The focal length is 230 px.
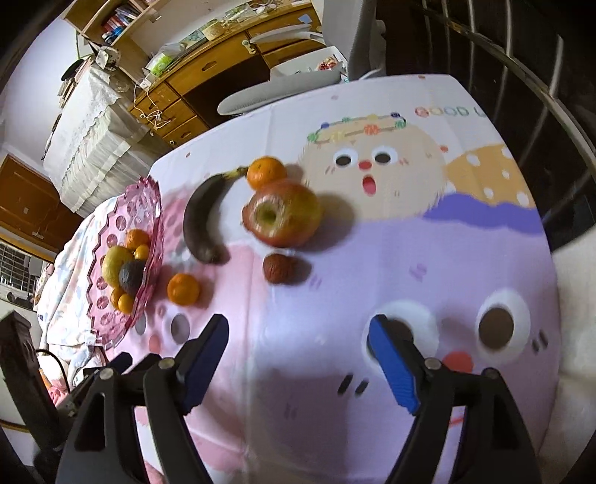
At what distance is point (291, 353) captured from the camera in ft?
0.650

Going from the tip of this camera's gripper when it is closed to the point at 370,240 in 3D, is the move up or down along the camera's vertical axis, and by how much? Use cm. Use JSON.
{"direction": "up", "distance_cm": 5.1}

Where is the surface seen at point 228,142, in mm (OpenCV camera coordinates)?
(-119, -192, 338)

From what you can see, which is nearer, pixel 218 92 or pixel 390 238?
pixel 390 238

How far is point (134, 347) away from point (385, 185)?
43.7 cm

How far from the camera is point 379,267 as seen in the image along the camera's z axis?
193mm

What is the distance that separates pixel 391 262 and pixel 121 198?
451mm

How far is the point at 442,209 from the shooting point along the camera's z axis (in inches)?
7.25

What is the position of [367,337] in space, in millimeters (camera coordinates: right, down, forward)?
(58, 69, 179)

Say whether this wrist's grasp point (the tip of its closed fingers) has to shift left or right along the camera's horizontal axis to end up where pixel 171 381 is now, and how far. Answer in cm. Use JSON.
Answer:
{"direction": "left", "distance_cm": 4.8}

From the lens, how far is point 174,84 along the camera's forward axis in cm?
79.7

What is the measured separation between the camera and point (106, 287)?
31.7 centimetres

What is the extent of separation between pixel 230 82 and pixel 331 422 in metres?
1.738

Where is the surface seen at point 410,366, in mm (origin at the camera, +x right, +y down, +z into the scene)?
(42, 42, 72)

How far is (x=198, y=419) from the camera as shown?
209 millimetres

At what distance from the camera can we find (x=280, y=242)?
0.195 m

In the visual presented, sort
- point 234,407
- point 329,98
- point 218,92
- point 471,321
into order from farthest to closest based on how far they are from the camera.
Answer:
point 218,92, point 329,98, point 234,407, point 471,321

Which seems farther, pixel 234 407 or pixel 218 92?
pixel 218 92

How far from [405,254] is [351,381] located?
0.394ft

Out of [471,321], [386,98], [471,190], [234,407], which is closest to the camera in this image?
[471,321]

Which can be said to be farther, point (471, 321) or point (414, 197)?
point (414, 197)

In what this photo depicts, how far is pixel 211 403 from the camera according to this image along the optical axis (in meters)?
0.210

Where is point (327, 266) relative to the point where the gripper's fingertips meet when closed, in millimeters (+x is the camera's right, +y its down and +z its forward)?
(26, -27, 82)

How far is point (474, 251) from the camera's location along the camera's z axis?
0.162 meters

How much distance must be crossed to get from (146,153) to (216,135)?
48.95 inches

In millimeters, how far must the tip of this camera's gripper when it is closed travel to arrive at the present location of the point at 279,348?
93

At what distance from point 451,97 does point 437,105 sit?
0.132ft
